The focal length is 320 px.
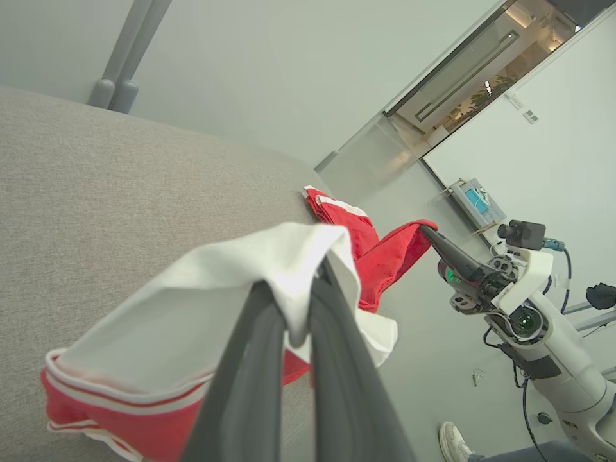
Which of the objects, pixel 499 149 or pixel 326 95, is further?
pixel 499 149

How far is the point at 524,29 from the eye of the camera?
3.683m

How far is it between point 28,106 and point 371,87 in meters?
1.025

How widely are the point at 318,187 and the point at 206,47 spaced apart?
41.0 centimetres

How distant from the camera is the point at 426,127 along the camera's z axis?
4.526 m

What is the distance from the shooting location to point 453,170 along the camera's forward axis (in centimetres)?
375.9

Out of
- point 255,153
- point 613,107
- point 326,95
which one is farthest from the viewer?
point 613,107

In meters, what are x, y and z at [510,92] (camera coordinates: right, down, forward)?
(2.179, -1.493, 3.462)

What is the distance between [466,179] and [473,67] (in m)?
1.539

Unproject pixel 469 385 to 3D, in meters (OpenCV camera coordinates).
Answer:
(0.761, 0.731, 1.548)

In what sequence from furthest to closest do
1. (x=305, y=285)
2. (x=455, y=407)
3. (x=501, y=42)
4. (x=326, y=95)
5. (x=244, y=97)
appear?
(x=501, y=42) → (x=455, y=407) → (x=326, y=95) → (x=244, y=97) → (x=305, y=285)

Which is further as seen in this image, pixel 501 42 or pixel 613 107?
pixel 501 42

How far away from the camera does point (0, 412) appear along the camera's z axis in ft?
0.611

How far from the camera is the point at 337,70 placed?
3.117 feet

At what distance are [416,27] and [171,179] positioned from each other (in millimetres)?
930

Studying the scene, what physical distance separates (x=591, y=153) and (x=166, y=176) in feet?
13.365

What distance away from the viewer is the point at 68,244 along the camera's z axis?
0.880 feet

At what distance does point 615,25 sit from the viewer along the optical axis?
9.814ft

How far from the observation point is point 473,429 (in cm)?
135.6

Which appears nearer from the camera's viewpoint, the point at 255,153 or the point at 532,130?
the point at 255,153

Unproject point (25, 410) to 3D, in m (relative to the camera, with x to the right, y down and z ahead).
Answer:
(-0.195, 0.125, 0.196)

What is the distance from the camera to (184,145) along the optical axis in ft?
1.582

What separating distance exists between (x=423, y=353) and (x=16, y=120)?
151.6 cm
